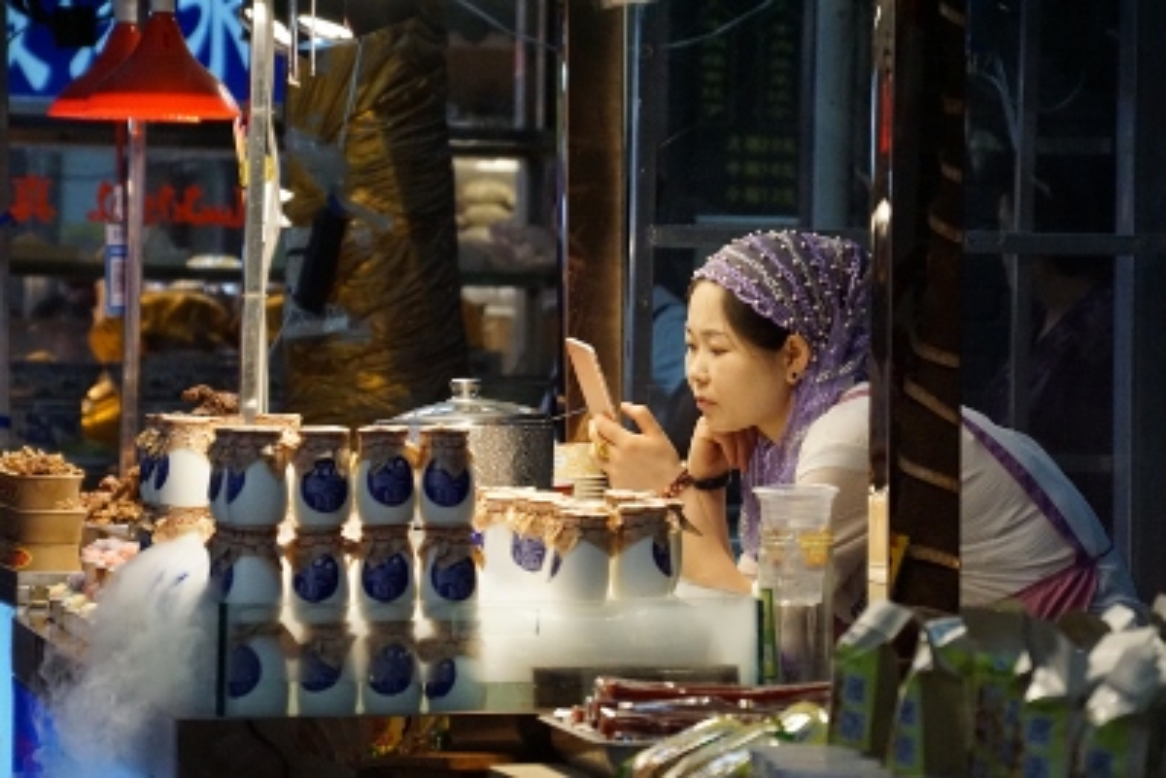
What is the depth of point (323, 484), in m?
6.367
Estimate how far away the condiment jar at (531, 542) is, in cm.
650.0
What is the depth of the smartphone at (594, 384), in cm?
670.0
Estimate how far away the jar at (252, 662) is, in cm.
635.0
